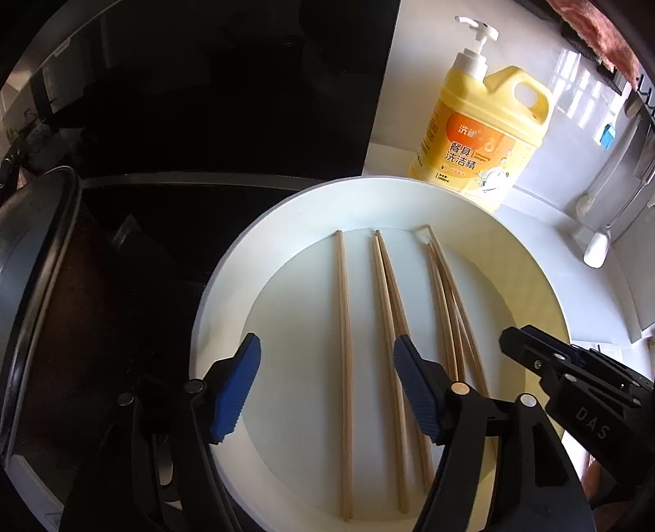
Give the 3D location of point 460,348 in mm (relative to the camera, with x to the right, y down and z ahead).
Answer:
(110, 62, 181)

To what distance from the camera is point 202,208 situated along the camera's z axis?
0.27 metres

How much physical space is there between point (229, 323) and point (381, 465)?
144mm

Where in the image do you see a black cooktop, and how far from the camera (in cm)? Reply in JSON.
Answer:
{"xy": [163, 122], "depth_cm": 22.2}

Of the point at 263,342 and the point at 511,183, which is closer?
the point at 263,342

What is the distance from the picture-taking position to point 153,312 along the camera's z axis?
14.9cm

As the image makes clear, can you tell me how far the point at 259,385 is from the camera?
158 millimetres

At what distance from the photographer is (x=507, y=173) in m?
0.23

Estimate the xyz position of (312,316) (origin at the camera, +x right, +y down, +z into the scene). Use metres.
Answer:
(-0.011, 0.033, 0.189)

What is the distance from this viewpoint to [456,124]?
0.647ft

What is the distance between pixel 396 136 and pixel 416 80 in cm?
9.3

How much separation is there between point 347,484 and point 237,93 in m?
0.35

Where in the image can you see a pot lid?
(32, 266)

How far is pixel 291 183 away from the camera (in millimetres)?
296

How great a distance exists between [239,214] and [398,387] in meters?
0.24

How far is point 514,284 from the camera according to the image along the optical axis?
202 mm

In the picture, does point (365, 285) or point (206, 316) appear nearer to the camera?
point (206, 316)

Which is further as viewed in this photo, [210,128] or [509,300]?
[210,128]

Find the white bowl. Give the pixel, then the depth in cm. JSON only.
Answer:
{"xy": [532, 295], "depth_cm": 18.3}

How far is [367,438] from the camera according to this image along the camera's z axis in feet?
0.47
